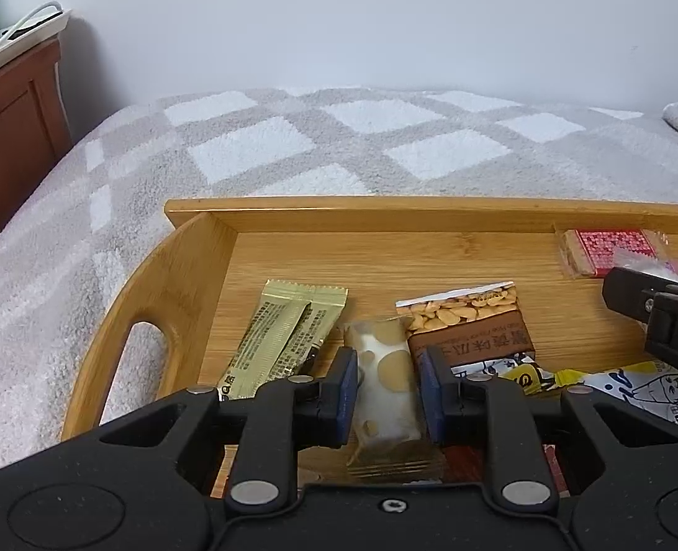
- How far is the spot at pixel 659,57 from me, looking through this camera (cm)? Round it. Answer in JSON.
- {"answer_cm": 42}
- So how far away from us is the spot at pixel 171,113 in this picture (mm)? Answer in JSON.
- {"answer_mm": 450}
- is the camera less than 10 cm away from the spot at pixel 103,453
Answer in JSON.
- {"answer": true}
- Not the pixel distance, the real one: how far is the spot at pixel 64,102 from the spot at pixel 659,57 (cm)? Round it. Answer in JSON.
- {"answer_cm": 79}
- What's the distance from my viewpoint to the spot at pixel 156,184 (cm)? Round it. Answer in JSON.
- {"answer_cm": 33}
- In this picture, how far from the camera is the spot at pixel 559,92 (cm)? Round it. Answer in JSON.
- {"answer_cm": 48}
